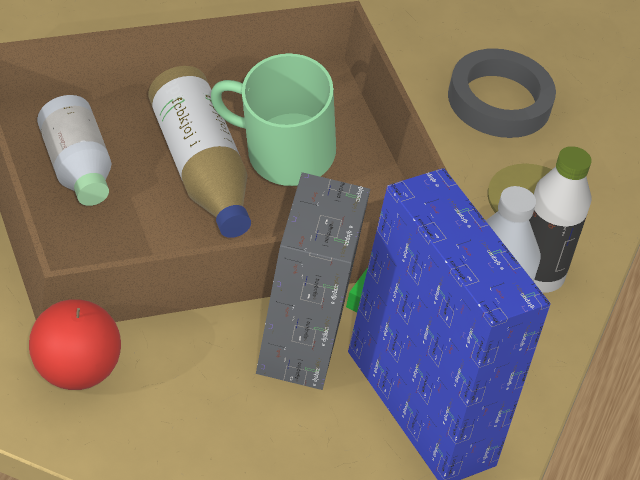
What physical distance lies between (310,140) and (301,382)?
9.20 inches

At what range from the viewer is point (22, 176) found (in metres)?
2.033

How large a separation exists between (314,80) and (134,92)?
20.9 cm

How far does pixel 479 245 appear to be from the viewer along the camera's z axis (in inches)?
69.12

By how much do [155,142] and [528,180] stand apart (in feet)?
1.212

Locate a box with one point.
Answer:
(311, 280)

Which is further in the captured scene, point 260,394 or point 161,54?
point 161,54

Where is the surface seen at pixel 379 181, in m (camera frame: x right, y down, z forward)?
(0.058, -0.057, 2.097)

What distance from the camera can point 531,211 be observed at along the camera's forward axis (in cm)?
180.4

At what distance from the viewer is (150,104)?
6.973ft

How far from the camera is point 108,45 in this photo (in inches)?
82.24

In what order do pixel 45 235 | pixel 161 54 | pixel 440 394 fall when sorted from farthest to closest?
pixel 161 54 → pixel 45 235 → pixel 440 394

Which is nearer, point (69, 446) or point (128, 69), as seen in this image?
point (69, 446)

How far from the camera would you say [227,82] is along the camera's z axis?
2.009 m

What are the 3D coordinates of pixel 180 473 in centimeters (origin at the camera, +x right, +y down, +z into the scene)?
(-11.8, 19.8, 182.5)

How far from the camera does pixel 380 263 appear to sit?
1.839m

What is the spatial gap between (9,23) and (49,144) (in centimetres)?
21.5

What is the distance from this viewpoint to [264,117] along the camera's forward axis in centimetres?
207.3
